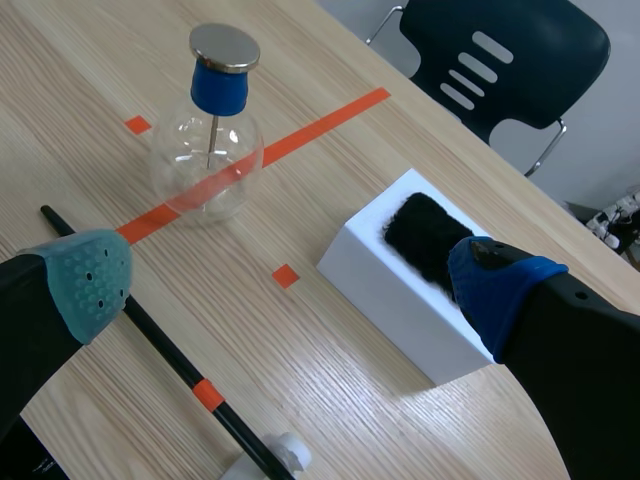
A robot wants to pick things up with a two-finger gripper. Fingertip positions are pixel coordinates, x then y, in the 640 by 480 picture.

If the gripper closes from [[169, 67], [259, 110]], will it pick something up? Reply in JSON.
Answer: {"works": true}

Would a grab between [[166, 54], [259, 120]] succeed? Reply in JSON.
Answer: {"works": true}

